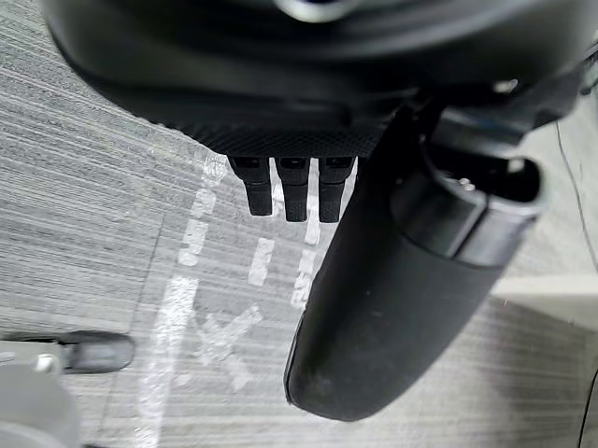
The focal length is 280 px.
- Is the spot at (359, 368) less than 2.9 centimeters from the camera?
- nope
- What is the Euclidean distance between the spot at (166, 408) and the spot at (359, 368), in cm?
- 61.9 centimeters
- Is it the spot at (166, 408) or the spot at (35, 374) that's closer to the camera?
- the spot at (35, 374)
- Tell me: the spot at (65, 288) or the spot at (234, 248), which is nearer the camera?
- the spot at (65, 288)
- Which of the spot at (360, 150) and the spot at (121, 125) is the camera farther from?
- the spot at (121, 125)
